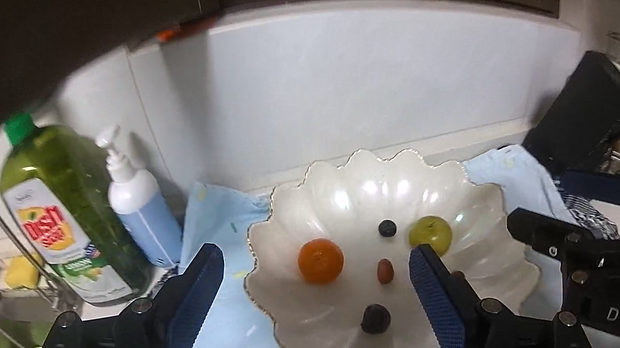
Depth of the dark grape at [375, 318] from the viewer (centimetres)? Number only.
23.1
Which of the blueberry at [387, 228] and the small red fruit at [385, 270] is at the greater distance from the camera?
blueberry
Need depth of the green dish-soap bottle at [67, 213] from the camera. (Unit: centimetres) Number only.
19.6
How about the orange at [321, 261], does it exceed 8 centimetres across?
no
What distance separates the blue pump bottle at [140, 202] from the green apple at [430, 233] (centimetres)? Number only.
30.0
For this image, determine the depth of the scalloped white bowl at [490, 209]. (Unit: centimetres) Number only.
28.7
